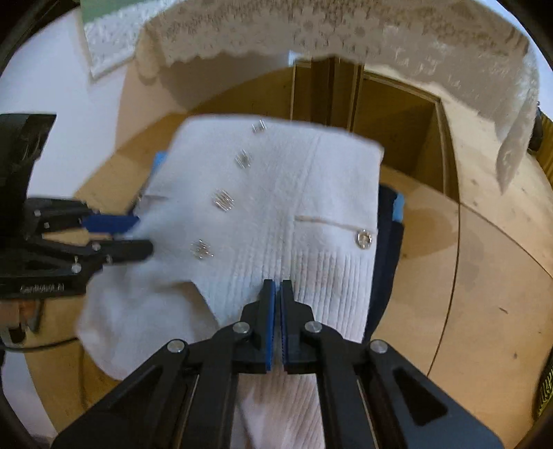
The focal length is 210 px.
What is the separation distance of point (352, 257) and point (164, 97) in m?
0.614

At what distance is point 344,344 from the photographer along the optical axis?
0.224ft

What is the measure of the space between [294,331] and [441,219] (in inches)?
11.24

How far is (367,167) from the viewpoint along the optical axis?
6.85 inches

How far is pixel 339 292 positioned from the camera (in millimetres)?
132

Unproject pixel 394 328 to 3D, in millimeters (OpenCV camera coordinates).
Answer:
(117, 98, 172)

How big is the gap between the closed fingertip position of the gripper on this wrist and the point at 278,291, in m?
0.002

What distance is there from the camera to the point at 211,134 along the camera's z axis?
0.200 metres

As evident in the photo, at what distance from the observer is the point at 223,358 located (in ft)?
0.203

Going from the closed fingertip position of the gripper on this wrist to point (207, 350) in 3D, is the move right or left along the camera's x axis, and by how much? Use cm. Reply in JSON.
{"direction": "left", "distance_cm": 2.6}

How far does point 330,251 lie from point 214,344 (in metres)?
0.097

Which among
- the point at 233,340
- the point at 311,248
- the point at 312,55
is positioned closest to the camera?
the point at 233,340

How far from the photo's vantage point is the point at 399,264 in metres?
0.211

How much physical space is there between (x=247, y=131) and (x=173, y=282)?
15.7 centimetres

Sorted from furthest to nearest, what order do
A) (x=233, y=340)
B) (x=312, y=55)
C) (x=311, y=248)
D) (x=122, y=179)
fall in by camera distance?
(x=122, y=179) > (x=312, y=55) > (x=311, y=248) > (x=233, y=340)

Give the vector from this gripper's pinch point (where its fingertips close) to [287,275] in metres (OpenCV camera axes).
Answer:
(0.006, -0.007, 0.007)

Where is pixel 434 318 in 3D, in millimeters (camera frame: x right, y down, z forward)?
(172, 96, 169)

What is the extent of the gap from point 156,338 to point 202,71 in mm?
690

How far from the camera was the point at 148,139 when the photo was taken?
0.437m

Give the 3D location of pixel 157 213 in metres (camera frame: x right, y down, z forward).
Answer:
(-0.109, -0.015, 0.173)

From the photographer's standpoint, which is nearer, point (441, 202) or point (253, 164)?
point (253, 164)

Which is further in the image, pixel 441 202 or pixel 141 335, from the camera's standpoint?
pixel 441 202

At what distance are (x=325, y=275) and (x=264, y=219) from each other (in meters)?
0.060

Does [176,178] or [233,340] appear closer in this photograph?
[233,340]

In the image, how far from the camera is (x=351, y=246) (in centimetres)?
14.2

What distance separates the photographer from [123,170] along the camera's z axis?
14.48 inches

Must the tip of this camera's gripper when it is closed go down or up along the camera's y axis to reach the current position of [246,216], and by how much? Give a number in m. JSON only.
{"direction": "up", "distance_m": 0.047}
